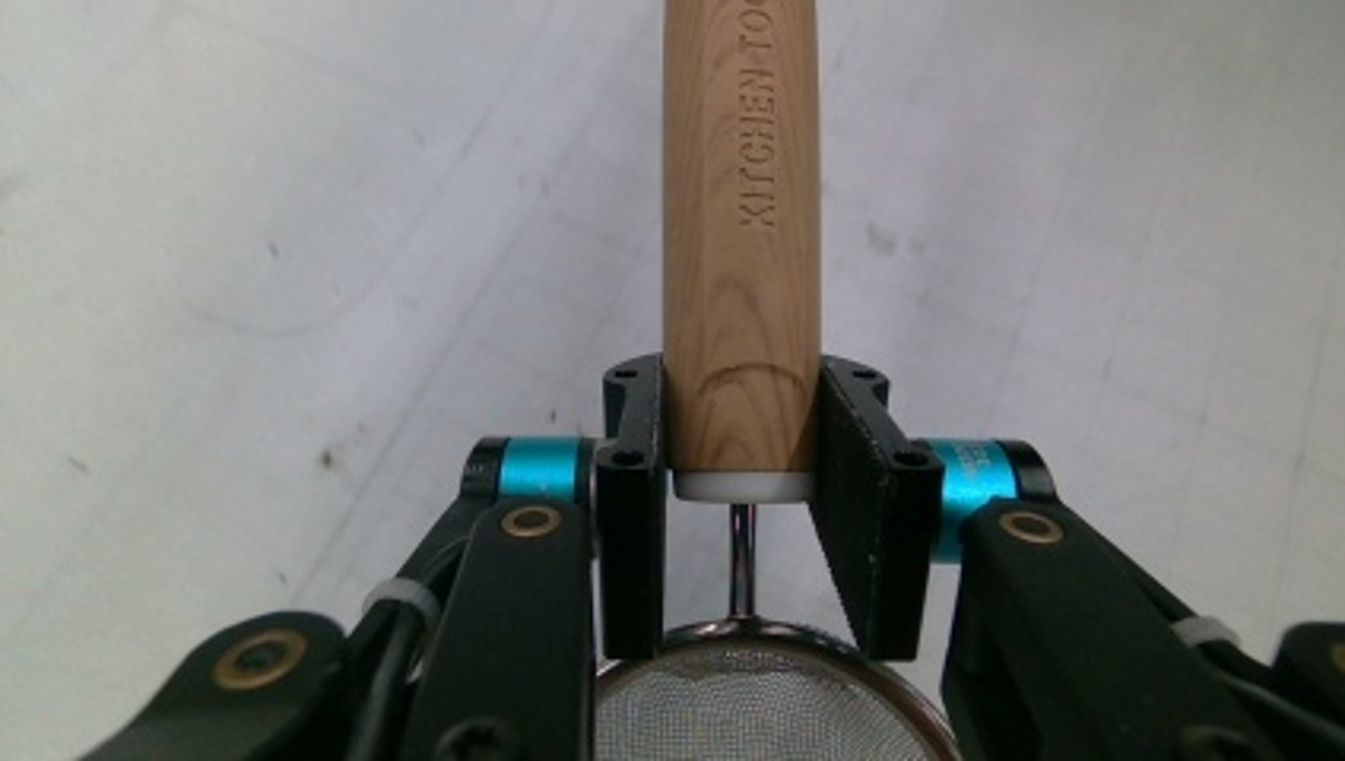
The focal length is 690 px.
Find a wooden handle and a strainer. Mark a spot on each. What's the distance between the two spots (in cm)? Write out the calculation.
Wooden handle: at (740, 42), depth ≈ 8.3 cm
Strainer: at (753, 689), depth ≈ 8.9 cm
Difference in the image plane ≈ 8.1 cm
Depth difference = 8.9 - 8.3 = 0.6 cm
Distance = sqrt(difference in the image plane^2 + depth difference^2) = sqrt(8.1^2 + 0.6^2) = 8.1 cm
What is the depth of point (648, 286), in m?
0.17
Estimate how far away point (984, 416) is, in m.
0.17
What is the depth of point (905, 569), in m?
0.07
